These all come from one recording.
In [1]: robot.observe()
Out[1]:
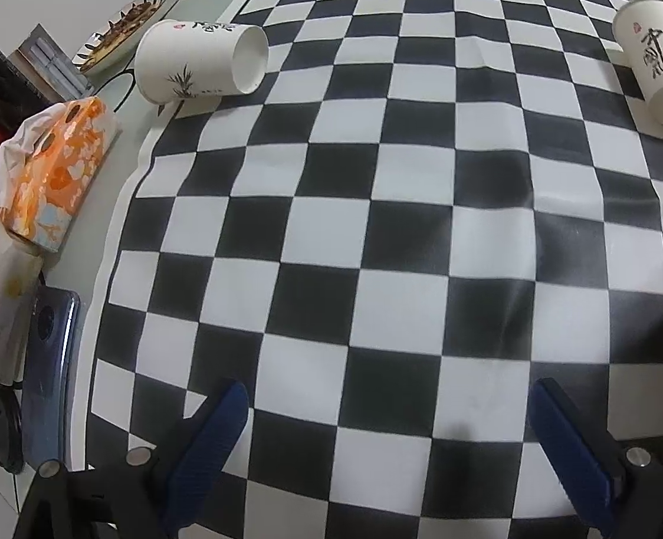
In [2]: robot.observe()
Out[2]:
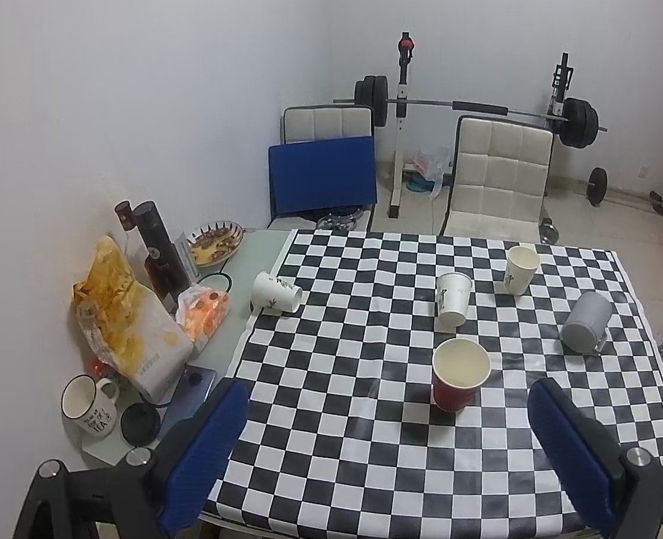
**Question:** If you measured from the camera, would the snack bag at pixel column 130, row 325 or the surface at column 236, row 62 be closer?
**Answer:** The snack bag at pixel column 130, row 325

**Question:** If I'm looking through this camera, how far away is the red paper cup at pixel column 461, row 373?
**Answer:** 0.497 m

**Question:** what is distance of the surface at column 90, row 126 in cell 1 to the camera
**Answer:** 0.253 m

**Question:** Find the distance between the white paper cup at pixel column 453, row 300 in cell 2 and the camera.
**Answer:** 0.657 m

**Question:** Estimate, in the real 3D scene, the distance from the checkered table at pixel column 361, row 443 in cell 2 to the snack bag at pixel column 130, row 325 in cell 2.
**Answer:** 0.459 m

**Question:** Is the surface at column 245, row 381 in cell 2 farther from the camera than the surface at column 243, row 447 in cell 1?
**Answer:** Yes

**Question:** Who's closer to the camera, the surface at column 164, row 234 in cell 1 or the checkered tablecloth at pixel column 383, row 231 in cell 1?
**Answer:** The checkered tablecloth at pixel column 383, row 231 in cell 1

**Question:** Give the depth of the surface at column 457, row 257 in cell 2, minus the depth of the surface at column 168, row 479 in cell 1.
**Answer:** 0.761 m

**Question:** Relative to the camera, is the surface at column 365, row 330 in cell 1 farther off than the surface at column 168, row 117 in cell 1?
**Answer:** No

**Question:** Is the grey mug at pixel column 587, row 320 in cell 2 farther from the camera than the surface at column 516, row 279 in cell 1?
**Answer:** Yes

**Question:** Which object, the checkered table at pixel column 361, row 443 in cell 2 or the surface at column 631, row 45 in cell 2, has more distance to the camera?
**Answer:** The surface at column 631, row 45 in cell 2

